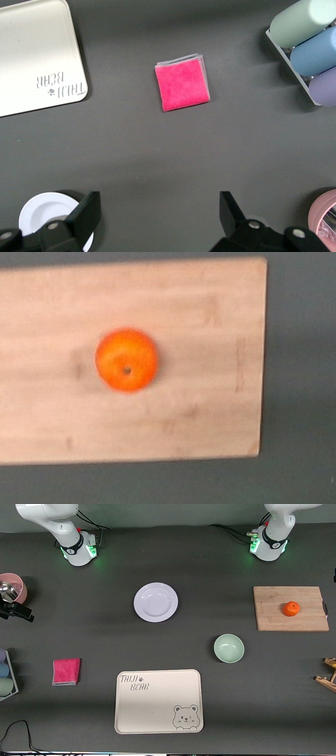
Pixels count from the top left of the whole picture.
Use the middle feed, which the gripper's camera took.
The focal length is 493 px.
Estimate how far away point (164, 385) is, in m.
0.576
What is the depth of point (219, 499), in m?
0.636
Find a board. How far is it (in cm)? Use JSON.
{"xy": [44, 402], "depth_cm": 58.7}
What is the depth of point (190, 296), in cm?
54.0
